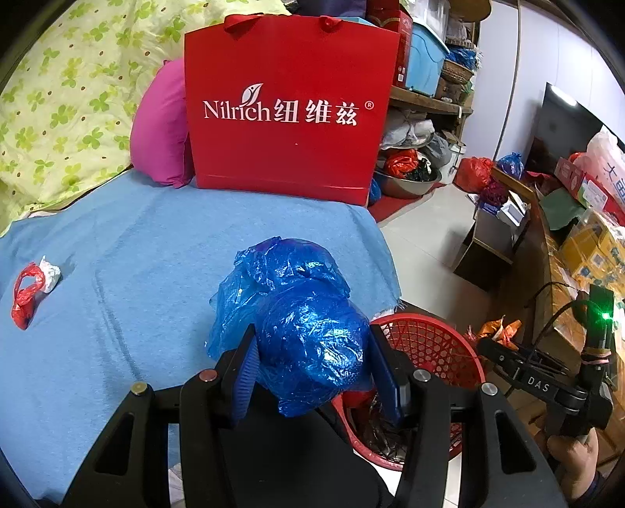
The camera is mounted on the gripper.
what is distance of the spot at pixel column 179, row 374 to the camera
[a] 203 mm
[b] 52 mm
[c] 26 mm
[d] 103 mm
[a] 203 mm

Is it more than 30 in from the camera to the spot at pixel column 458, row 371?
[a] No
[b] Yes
[a] No

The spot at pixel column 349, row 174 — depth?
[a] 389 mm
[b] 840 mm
[a] 389 mm

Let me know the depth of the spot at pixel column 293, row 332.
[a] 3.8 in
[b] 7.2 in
[a] 3.8 in

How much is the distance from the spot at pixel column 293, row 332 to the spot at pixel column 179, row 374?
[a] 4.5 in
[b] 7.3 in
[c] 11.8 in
[b] 7.3 in

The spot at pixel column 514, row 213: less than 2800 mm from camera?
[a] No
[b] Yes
[b] Yes

